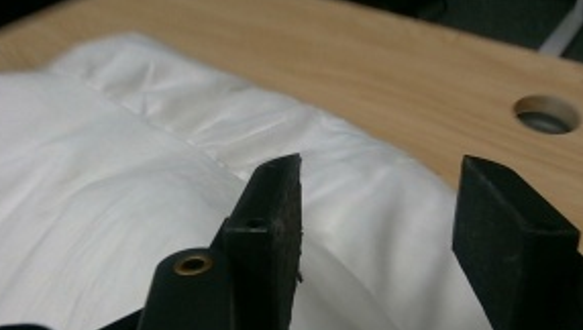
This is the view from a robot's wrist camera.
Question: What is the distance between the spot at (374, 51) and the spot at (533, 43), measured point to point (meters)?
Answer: distance from the spot at (374, 51) to the spot at (533, 43) is roughly 1.388 m

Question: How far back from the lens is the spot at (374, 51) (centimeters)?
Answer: From the viewpoint of this photo, the spot at (374, 51) is 41.9 cm away.

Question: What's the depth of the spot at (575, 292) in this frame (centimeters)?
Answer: The z-distance from the camera to the spot at (575, 292) is 6.6 cm.

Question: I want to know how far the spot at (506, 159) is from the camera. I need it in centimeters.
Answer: Relative to the camera, the spot at (506, 159) sits at a depth of 29.8 cm.

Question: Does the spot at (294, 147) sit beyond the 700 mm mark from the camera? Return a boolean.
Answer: False

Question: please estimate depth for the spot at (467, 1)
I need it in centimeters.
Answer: The camera sees the spot at (467, 1) at a depth of 182.4 cm.

